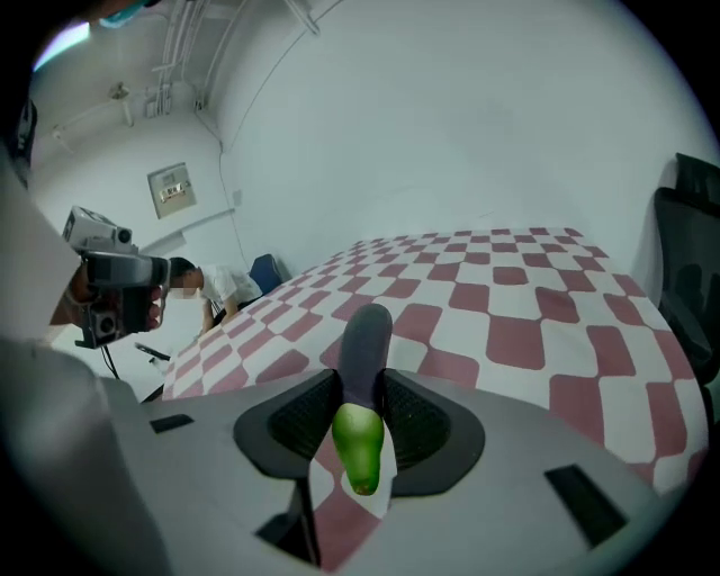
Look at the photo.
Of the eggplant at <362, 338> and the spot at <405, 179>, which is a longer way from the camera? It would be the spot at <405, 179>.
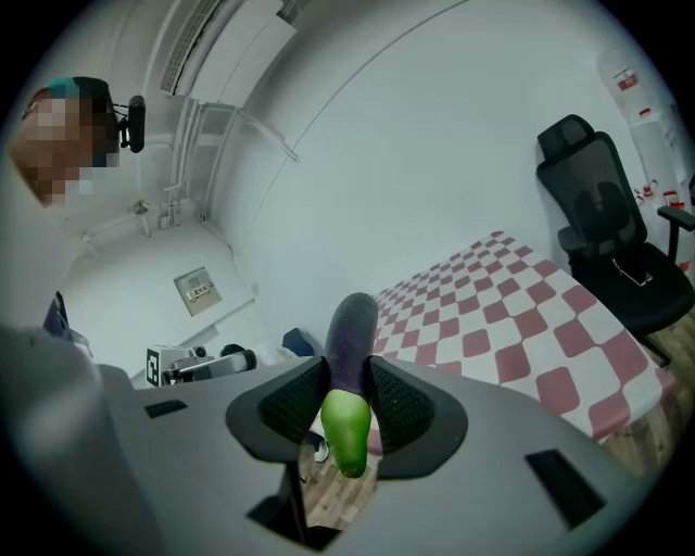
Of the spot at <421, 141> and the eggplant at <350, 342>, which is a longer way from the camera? It would be the spot at <421, 141>.
